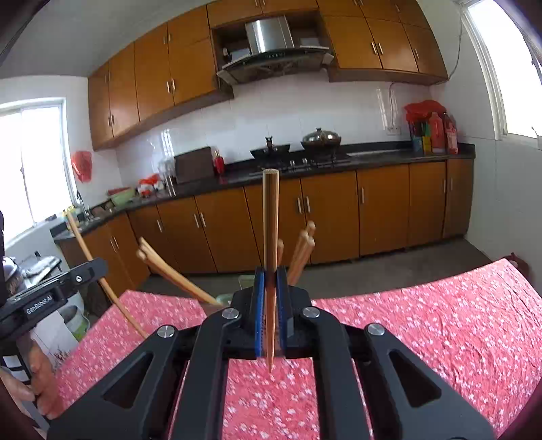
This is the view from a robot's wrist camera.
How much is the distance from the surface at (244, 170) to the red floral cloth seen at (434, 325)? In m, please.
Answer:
1.731 m
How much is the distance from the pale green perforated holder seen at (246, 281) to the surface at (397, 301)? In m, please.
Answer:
0.323 m
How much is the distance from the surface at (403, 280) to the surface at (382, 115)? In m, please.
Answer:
1.447 m
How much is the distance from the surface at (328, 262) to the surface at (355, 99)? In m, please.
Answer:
1.452 m
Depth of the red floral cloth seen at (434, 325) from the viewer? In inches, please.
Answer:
The red floral cloth seen at (434, 325) sits about 10.6 in away.
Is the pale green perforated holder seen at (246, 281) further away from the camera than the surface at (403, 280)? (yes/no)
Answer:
No
